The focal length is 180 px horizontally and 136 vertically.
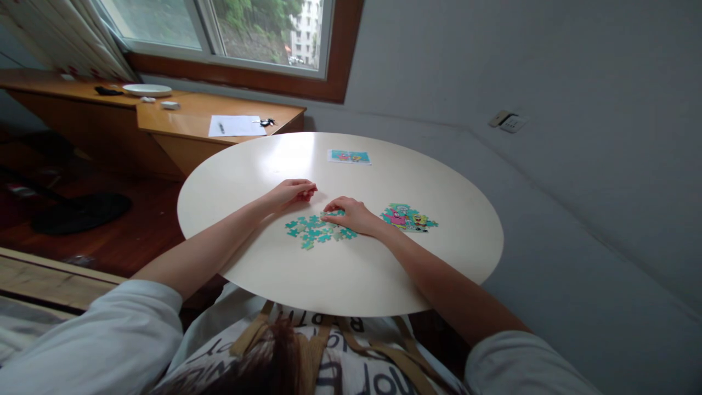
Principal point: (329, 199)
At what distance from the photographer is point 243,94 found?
1.096m

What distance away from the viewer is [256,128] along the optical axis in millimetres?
766

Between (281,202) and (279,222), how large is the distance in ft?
0.190

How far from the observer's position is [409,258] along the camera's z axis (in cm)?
26.3

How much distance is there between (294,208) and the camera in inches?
14.71

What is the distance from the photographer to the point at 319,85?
3.465 feet

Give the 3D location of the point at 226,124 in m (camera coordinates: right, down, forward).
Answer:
(-0.443, -0.429, 0.753)

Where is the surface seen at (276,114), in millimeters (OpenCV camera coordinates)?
(-287, -604, 936)

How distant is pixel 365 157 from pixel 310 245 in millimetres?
450

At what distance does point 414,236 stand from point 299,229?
229 millimetres

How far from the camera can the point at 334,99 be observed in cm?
113.6

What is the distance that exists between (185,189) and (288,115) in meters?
0.790

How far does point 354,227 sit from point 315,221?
84 millimetres

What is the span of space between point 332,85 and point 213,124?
2.538 ft

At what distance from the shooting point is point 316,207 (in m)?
0.382

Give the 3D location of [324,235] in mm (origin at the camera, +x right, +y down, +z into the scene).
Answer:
(-10, 89, 329)

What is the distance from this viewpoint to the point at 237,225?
26.9 cm

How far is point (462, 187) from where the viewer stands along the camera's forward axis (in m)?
0.553
